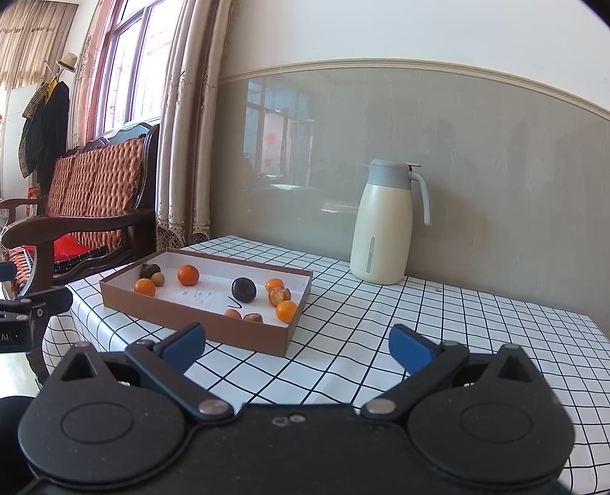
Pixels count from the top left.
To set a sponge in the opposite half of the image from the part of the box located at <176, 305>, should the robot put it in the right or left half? right
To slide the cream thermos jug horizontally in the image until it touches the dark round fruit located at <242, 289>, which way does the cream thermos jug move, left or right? left
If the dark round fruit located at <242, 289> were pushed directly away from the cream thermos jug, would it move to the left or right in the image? left
